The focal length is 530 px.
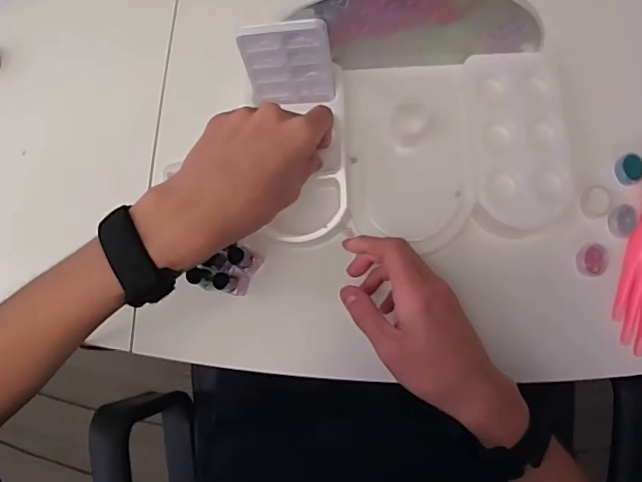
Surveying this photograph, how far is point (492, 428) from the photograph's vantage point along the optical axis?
36.7 cm

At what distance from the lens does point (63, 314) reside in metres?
0.295

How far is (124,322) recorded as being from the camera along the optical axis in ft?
1.580

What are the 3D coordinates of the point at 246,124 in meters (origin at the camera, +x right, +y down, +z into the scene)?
(-0.050, -0.080, 0.354)

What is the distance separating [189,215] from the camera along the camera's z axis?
0.321 metres

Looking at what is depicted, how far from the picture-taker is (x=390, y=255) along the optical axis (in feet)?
1.270

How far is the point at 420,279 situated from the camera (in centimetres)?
37.9

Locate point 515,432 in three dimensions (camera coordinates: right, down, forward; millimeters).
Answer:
(152, 149, 370)

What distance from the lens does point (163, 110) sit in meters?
0.512

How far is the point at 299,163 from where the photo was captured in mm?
367

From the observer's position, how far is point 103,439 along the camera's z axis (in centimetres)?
49.4

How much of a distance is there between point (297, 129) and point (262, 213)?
0.207 ft

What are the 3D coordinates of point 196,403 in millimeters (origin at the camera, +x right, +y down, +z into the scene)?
(-164, 230, 700)
